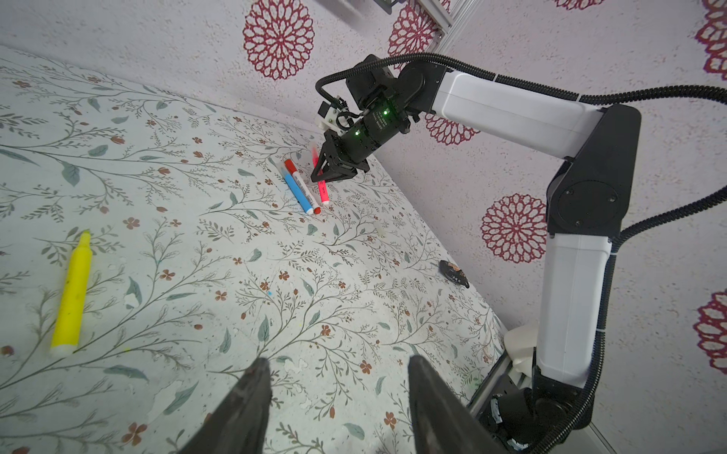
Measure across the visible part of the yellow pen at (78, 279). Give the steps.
True span ≈ 11.9 cm
Edges: (61, 357), (89, 233)
Apparent span = √((89 − 61)² + (357 − 233)²) = 127 px
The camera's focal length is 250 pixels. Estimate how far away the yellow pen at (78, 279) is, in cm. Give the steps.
Depth = focal length × true span / apparent span = 250 × 11.9 / 127 = 23.4 cm
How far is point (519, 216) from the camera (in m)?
0.666
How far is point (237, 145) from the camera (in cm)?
52.1
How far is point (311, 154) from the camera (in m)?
0.673
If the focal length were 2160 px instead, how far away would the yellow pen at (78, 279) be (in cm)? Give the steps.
Depth = focal length × true span / apparent span = 2160 × 11.9 / 127 = 202.4 cm
